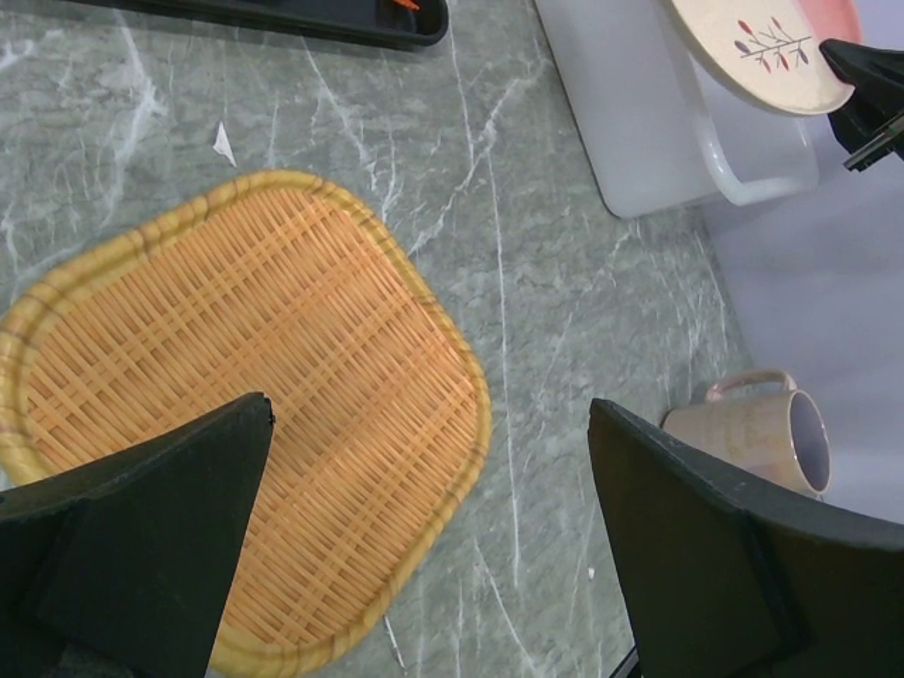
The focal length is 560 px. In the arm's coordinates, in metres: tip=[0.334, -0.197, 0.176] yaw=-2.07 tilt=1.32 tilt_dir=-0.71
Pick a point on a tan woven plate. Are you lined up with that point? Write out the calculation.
Tan woven plate: at (271, 286)
Where the gripper would land if lowered vertically: (227, 467)
Offset right in the picture ≈ -0.003 m
Offset up in the picture ≈ 0.083 m
Picture right, in the arm's axes = (cos(yaw), sin(yaw)) = (cos(-2.07), sin(-2.07)) = (-0.479, -0.878)
Picture up, in the arm's axes = (-sin(yaw), cos(yaw)) = (0.878, -0.479)
Move = offset right × picture right + offset up × picture up = -0.003 × (-0.479, -0.878) + 0.083 × (0.878, -0.479) = (0.074, -0.037) m
New position = tip + move = (0.334, -0.197) + (0.074, -0.037) = (0.408, -0.234) m
Distance to move = √(0.074² + (-0.037)²) = 0.083 m
Lined up (within 0.02 m)? 0.083 ≥ 0.02, so no
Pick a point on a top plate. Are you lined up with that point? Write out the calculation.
Top plate: at (757, 45)
Where the gripper would land if lowered vertically: (227, 467)
Offset right in the picture ≈ 0.268 m
Offset up in the picture ≈ 0.309 m
Picture right, in the arm's axes = (cos(yaw), sin(yaw)) = (cos(-2.07), sin(-2.07)) = (-0.479, -0.878)
Picture up, in the arm's axes = (-sin(yaw), cos(yaw)) = (0.878, -0.479)
Move = offset right × picture right + offset up × picture up = 0.268 × (-0.479, -0.878) + 0.309 × (0.878, -0.479) = (0.143, -0.383) m
New position = tip + move = (0.334, -0.197) + (0.143, -0.383) = (0.477, -0.580) m
Distance to move = √(0.143² + (-0.383)²) = 0.409 m
Lined up (within 0.02 m)? 0.409 ≥ 0.02, so no
